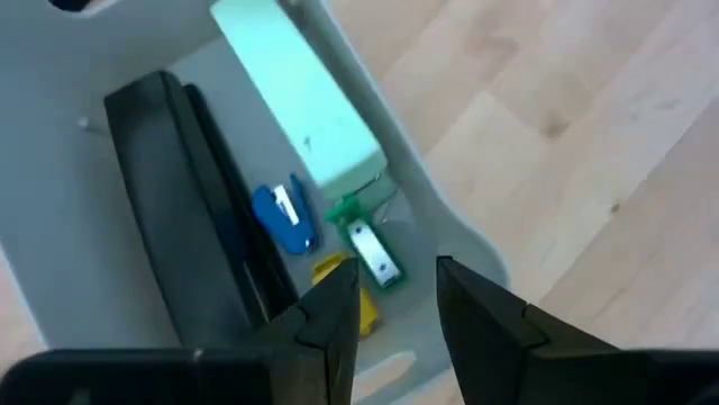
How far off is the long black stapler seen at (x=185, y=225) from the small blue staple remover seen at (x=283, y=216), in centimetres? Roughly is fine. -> About 5 centimetres.
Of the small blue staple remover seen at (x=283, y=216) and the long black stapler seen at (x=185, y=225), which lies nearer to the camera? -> The long black stapler is nearer.
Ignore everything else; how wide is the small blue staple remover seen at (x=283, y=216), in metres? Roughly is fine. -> Looks like 0.02 metres.
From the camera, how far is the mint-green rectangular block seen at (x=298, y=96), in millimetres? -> Depth: 135 millimetres.
